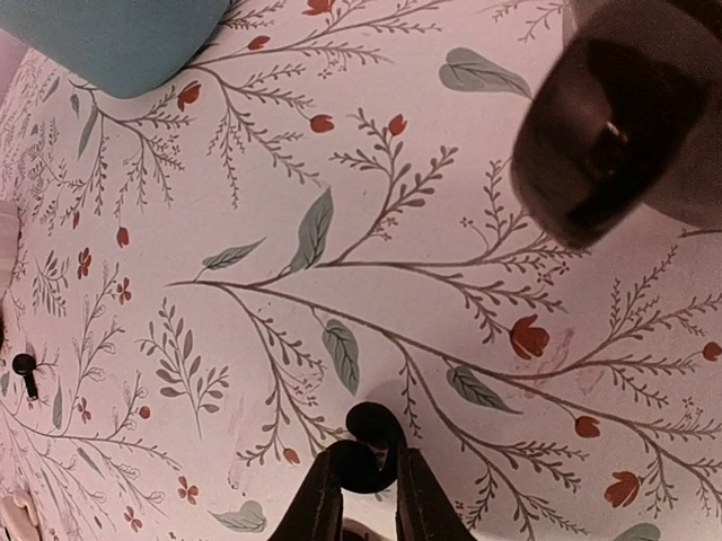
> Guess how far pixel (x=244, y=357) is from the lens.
12.6 cm
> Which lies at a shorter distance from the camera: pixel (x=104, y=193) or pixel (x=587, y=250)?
pixel (x=587, y=250)
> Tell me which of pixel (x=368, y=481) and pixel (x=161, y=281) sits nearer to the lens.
pixel (x=368, y=481)
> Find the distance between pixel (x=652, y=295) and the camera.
8.6 cm
